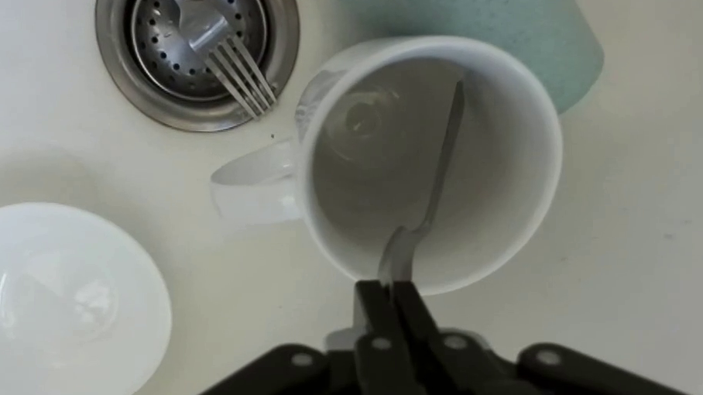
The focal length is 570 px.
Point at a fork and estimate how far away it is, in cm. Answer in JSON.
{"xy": [206, 29], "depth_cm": 32.8}
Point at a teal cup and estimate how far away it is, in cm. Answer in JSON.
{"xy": [402, 3], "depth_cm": 23.9}
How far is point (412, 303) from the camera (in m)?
0.145
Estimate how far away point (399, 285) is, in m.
0.155
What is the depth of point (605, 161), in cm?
37.3
